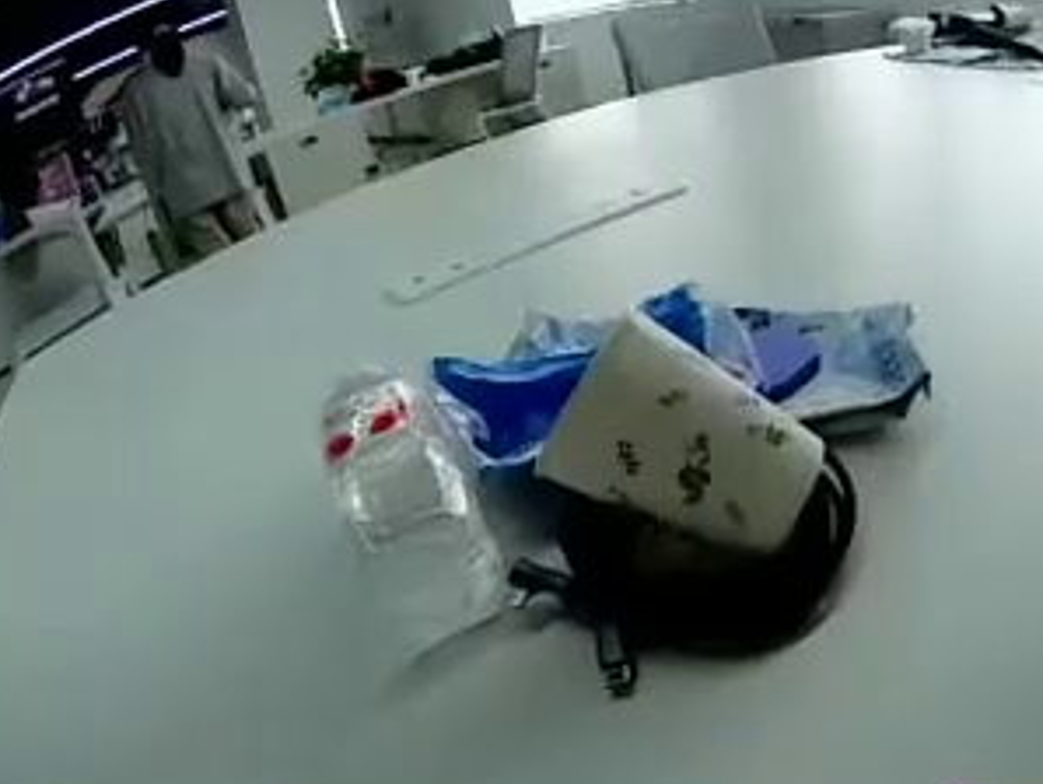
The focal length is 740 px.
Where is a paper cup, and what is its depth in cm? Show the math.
Position in the image: (663, 435)
Edges: (578, 388), (804, 501)
Size in the image = sqrt((804 - 578)^2 + (501 - 388)^2) = 253 px
Actual size: about 8.1 cm
Distance = focal length * actual size / size in the image = 740 * 8.1 / 253 = 23.7 cm
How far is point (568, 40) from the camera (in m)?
3.727
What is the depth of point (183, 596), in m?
0.313
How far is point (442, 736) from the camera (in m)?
0.231
